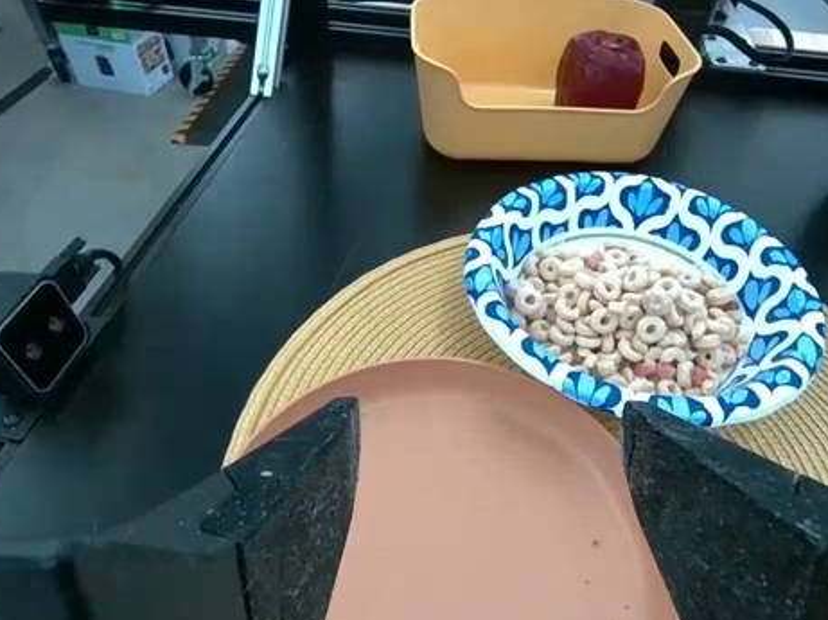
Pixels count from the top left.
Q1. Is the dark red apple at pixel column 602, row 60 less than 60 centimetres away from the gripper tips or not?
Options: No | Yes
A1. Yes

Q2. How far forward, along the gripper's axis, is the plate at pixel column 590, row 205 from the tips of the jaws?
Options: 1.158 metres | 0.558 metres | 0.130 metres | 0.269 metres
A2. 0.269 metres

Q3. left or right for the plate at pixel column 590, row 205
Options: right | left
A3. right

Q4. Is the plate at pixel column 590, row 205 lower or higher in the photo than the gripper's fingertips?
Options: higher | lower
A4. higher

